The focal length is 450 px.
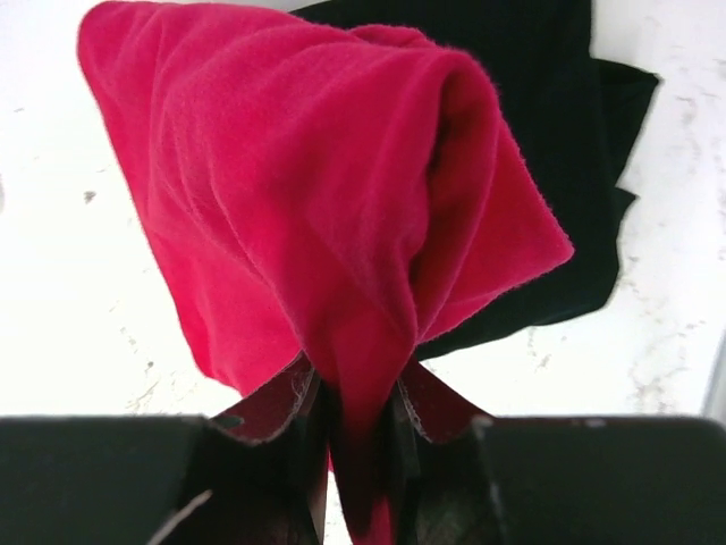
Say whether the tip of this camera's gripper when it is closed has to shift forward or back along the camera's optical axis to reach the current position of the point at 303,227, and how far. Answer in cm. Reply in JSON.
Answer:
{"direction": "back", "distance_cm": 5.0}

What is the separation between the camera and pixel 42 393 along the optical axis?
31.3 centimetres

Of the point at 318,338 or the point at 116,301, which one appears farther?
the point at 116,301

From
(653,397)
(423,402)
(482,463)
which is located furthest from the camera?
(653,397)

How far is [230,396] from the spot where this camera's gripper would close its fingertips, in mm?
213

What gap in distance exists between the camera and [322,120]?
9.6cm

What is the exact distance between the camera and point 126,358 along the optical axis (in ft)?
1.017

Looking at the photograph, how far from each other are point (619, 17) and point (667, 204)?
0.131 metres

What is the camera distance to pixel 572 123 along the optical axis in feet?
0.884

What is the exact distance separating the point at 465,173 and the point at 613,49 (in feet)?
0.837

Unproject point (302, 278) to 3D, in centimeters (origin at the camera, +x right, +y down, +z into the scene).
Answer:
(-1.3, 0.1, 9.9)

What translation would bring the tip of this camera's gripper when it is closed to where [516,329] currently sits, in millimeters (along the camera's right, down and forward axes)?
(109, 18, 156)

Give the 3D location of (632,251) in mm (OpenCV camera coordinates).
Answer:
(199, -16, 322)

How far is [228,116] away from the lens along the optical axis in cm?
10.4

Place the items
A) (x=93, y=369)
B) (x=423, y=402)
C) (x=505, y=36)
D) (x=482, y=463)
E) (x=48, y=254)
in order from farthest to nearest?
(x=93, y=369), (x=48, y=254), (x=505, y=36), (x=423, y=402), (x=482, y=463)

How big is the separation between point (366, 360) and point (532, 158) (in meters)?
0.227

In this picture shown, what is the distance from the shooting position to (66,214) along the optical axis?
277mm

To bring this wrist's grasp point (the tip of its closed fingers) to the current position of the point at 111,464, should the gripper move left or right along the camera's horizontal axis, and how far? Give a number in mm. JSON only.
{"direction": "left", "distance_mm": 16}

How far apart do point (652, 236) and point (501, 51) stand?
17.6cm

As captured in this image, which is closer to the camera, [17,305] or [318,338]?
[318,338]

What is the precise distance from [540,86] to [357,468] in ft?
0.826

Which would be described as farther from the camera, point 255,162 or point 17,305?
point 17,305

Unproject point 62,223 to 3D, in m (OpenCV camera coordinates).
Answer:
(-0.189, -0.032, 0.279)

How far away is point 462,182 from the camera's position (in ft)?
0.327

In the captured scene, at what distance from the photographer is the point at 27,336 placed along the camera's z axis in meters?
0.299

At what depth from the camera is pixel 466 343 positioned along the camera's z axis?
1.011ft

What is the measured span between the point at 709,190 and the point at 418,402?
1.118 feet
